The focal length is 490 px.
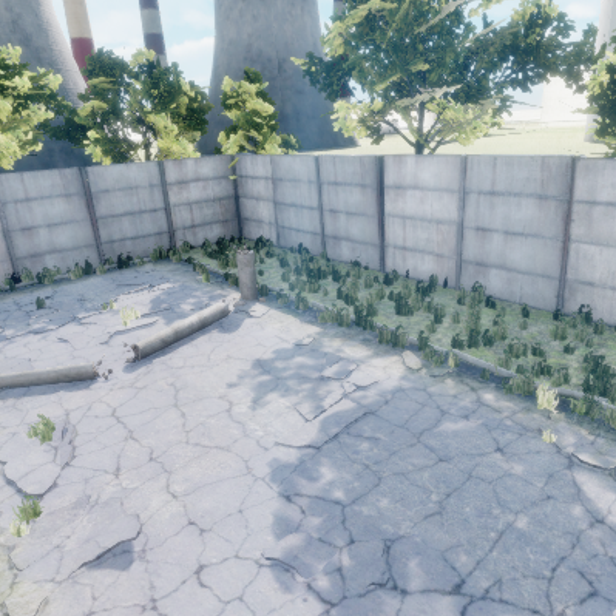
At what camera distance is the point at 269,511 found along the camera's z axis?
253 inches

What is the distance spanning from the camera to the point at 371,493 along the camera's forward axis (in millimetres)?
6645

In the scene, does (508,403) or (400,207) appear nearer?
(508,403)

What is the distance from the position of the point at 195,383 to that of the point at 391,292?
20.2 feet

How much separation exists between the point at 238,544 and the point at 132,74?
21944 mm

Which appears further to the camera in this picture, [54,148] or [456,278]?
[54,148]

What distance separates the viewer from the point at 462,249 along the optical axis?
13748 mm

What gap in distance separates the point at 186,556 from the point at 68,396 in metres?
5.13

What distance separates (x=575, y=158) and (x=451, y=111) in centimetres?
542

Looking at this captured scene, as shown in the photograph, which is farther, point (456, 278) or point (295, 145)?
point (295, 145)

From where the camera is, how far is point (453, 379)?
9.41 metres

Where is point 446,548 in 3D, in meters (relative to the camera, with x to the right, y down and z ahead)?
(1.61, 2.77, 5.72)

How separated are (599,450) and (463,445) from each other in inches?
75.2

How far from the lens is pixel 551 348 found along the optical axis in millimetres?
10396

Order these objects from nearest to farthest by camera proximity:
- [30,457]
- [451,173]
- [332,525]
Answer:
1. [332,525]
2. [30,457]
3. [451,173]

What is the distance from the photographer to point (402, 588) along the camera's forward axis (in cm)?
527

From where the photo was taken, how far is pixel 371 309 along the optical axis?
41.2 feet

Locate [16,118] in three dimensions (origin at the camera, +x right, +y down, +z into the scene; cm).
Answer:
(-1268, -829, 2151)

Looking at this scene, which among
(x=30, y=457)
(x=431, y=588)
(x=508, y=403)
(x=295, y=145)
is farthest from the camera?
(x=295, y=145)

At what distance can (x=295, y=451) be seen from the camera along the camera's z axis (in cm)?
759

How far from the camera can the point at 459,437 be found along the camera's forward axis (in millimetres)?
7677

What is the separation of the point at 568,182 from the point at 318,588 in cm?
1006

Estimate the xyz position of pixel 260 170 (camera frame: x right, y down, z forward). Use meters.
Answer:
(-1.95, -5.68, 20.26)
